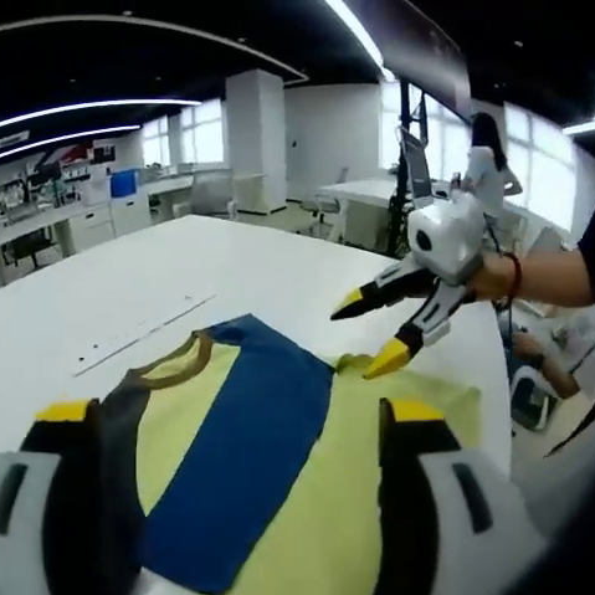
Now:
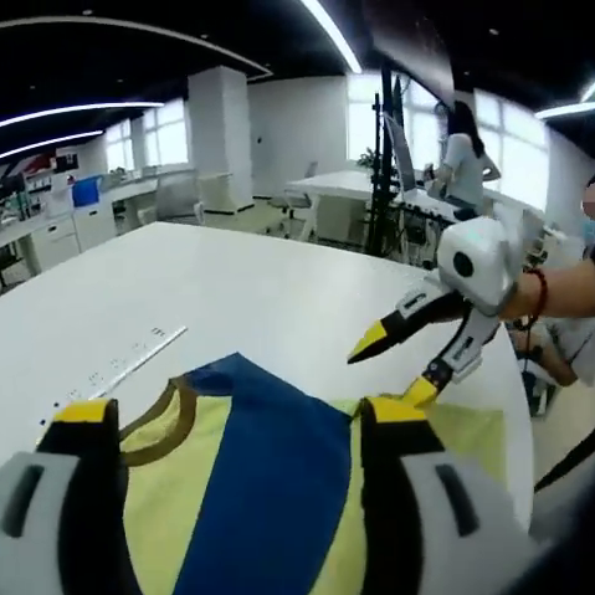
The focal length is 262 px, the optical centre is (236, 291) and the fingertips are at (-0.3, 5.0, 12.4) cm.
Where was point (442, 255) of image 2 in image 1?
[410, 235]
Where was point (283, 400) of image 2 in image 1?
[282, 351]
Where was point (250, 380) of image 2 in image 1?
[257, 334]
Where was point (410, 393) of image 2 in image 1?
[384, 351]
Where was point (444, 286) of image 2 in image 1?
[416, 264]
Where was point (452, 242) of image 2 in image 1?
[415, 222]
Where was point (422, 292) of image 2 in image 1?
[398, 268]
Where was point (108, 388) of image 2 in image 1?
[138, 338]
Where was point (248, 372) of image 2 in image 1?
[257, 328]
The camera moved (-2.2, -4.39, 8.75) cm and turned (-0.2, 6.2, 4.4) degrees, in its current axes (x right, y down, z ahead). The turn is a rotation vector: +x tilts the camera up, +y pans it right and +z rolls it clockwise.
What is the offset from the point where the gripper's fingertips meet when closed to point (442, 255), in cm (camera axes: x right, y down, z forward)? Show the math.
In image 1: (410, 235)
Lens distortion: too large to triangulate
Depth by eye: about 17.0 cm
Right of the camera: about 17.5 cm
Down from the camera: about -3.1 cm
Offset = (right, down, depth) - fingertips = (17.5, -3.1, 17.0) - (-0.3, 5.0, 12.4) = (17.8, -8.1, 4.6) cm
Is that point where the fingertips would close? no
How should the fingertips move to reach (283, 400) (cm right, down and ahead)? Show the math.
In image 1: (282, 351)
Lens distortion: too large to triangulate
Depth by eye: about 26.7 cm
Right of the camera: about 5.2 cm
Down from the camera: about 11.9 cm
Offset = (right, down, depth) - fingertips = (5.2, 11.9, 26.7) - (-0.3, 5.0, 12.4) = (5.5, 6.9, 14.3) cm
Is that point where the fingertips would close? no
